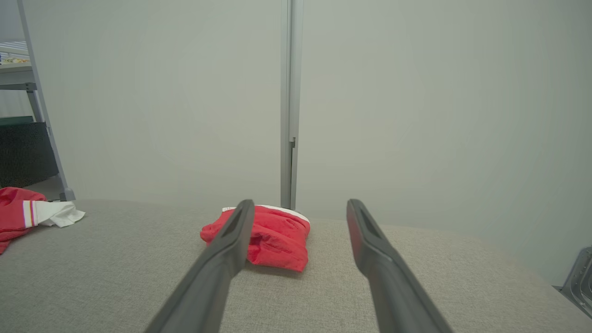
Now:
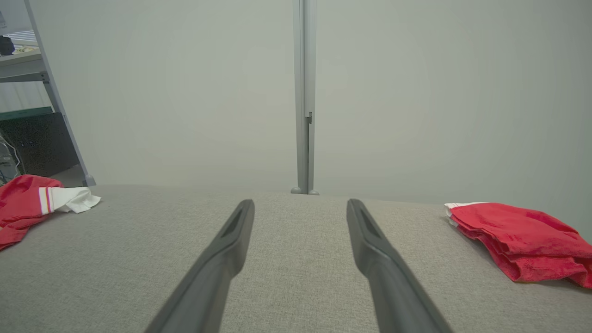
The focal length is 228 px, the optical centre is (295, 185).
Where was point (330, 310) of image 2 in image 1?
[302, 320]
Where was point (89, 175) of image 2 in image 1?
[68, 189]
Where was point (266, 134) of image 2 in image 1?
[251, 156]
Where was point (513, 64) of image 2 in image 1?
[472, 105]
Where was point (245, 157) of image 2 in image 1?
[230, 177]
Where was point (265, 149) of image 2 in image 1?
[250, 170]
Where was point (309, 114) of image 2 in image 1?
[293, 138]
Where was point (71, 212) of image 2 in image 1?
[54, 226]
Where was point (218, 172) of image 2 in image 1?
[202, 190]
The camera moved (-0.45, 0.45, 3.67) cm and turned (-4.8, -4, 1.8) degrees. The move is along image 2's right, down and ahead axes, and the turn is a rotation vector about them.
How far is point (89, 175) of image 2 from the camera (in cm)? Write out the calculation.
Match in image 1: (68, 189)
Lens distortion: too large to triangulate
Estimated depth: about 101.5 cm
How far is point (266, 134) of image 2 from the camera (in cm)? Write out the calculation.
Match in image 1: (251, 156)
Lens distortion: small
Corrected for the turn = (251, 156) rotated by (4.8, 4, -1.8) degrees = (266, 138)
Disparity in y = 138 - 134 = 4 px, too small to triangulate
Estimated depth: about 78.2 cm
